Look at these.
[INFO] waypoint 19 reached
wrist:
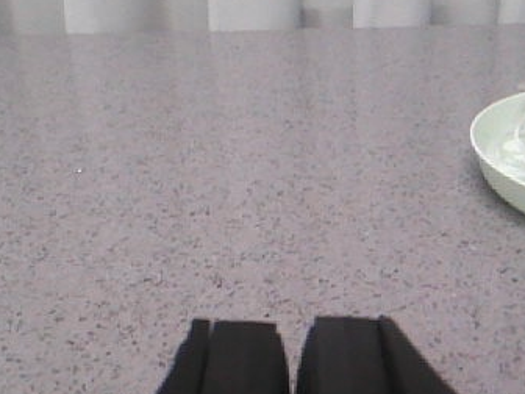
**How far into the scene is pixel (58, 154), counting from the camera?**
roughly 0.431 m

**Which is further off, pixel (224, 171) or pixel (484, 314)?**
pixel (224, 171)

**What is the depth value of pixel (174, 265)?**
roughly 0.311 m

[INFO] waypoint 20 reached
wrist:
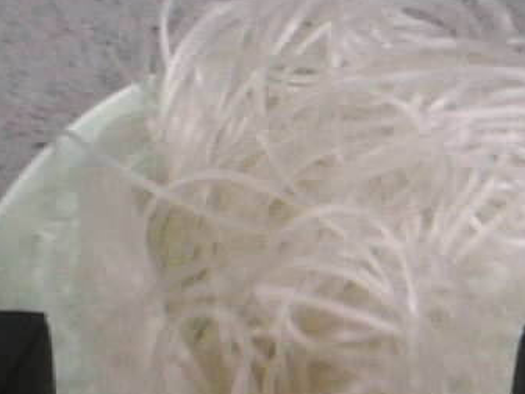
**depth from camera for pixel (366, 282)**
roughly 0.142 m

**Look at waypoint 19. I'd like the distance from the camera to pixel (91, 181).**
roughly 0.392 m

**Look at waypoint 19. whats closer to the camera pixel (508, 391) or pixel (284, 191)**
pixel (508, 391)

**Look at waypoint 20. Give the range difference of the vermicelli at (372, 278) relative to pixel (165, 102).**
roughly -0.036 m

